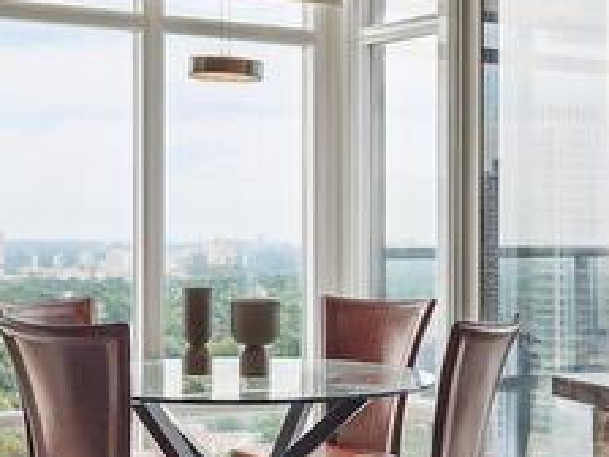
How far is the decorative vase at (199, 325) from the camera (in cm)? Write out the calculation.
Opposite edges: (197, 285), (197, 376)
Physical size ≈ 30.2 cm
Apparent size = 376 − 285 = 91 px
Focal length ≈ 1130 px
Depth = focal length × physical size ÷ apparent size = 1130 × 30.2 ÷ 91 = 375.0 cm
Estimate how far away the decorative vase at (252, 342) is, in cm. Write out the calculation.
Opposite edges: (255, 297), (255, 378)
Physical size ≈ 26.5 cm
Apparent size = 378 − 297 = 81 px
Depth = focal length × physical size ÷ apparent size = 1130 × 26.5 ÷ 81 = 369.7 cm
